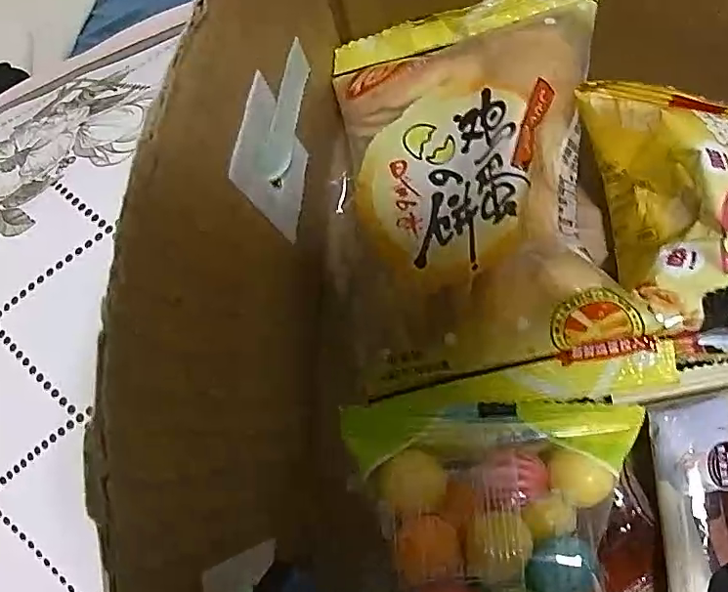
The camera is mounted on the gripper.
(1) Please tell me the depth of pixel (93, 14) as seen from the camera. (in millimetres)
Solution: about 740 mm
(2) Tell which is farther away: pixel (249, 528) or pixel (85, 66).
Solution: pixel (85, 66)
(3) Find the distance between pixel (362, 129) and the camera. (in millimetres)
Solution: about 171 mm
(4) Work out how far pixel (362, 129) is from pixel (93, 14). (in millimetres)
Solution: about 789 mm
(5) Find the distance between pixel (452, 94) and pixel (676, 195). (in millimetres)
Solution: about 68 mm
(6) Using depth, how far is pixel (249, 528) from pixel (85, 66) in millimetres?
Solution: about 303 mm
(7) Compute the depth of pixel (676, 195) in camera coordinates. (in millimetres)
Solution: about 149 mm
